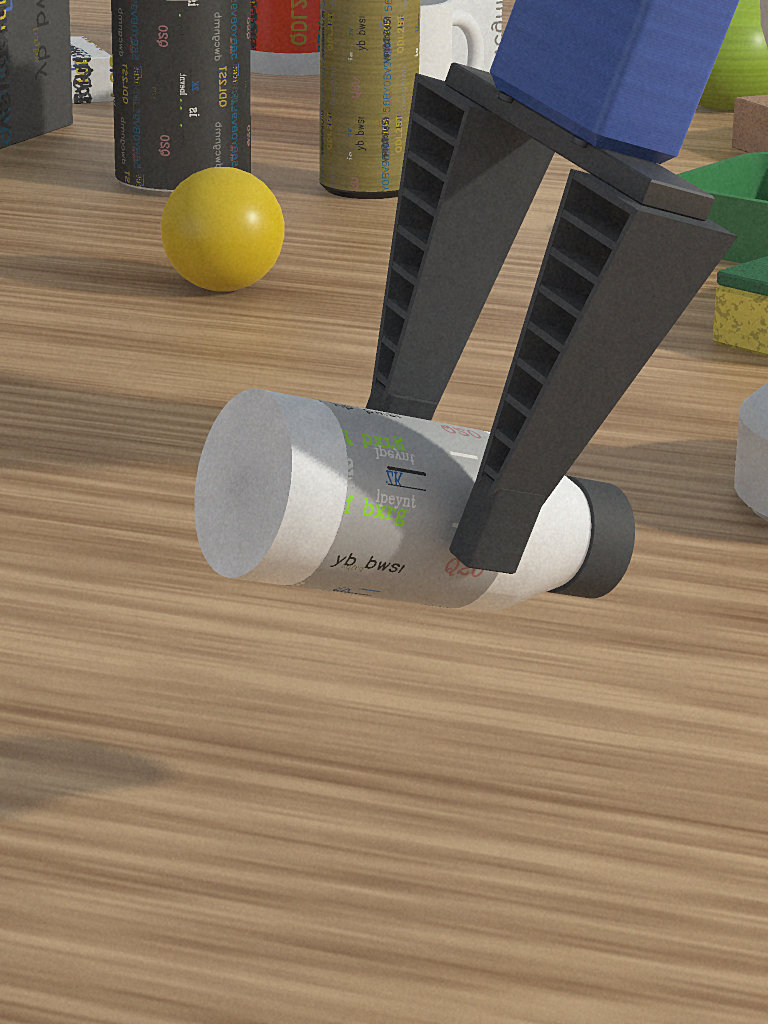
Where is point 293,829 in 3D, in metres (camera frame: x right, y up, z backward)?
(-0.023, -0.082, -0.614)

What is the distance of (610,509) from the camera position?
597mm

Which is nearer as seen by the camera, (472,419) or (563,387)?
(563,387)

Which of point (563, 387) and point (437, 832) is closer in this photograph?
point (563, 387)

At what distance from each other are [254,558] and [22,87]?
0.91 meters

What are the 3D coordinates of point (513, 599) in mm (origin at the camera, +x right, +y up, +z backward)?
(32, -21, -582)

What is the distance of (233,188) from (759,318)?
243 mm

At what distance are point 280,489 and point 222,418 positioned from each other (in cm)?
3.5

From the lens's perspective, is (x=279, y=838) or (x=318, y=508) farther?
(x=279, y=838)

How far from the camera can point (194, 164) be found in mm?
1271

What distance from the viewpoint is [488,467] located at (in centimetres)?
55.1

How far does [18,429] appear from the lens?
0.91m

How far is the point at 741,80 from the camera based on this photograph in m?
1.50

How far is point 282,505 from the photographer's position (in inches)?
21.16

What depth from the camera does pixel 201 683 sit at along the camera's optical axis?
0.70 metres

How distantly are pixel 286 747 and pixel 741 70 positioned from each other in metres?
0.94

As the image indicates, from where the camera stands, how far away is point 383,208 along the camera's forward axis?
1.26 m
